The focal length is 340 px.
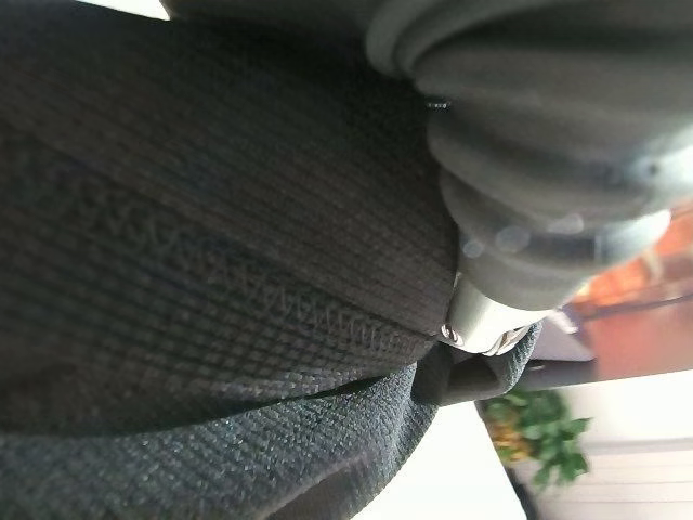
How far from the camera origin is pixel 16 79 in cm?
4.6

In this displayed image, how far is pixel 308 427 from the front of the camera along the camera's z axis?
0.233ft

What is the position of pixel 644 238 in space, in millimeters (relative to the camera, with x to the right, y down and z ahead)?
(51, -7, 59)

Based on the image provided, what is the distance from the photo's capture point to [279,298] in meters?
0.064

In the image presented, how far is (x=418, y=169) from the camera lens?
0.232ft

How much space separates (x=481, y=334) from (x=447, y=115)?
0.165 ft

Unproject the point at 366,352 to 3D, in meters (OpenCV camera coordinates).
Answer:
(0.003, 0.016, 0.071)

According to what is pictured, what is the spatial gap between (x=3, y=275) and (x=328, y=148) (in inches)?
2.08

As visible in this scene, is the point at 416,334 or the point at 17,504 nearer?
the point at 17,504

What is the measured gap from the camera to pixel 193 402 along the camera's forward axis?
0.211 feet

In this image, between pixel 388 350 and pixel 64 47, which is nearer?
pixel 64 47

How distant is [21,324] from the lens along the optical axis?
4.9 cm

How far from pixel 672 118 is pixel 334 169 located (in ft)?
0.163

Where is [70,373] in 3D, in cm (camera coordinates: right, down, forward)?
(-4.6, 1.6, 5.5)

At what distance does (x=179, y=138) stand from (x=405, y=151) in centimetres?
4.1

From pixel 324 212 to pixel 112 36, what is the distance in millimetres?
40

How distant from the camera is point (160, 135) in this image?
0.053m

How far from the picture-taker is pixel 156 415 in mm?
62

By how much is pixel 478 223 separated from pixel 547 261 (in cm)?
1.4

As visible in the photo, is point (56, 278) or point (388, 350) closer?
point (56, 278)

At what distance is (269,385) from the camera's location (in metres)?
0.068
